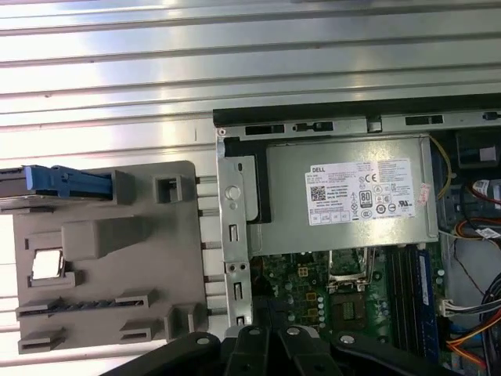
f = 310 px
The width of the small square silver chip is 0.033 m.
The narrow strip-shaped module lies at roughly 0.350 m from the camera.
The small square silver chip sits 0.353 m from the camera.
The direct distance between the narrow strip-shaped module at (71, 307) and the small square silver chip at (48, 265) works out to 0.056 m.
